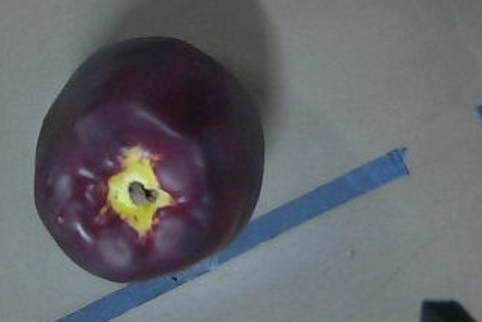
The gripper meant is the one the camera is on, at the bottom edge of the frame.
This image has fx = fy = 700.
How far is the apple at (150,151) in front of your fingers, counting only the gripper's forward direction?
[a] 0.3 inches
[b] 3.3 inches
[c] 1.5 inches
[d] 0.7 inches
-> c
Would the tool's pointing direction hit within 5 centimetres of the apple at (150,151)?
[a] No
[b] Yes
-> b
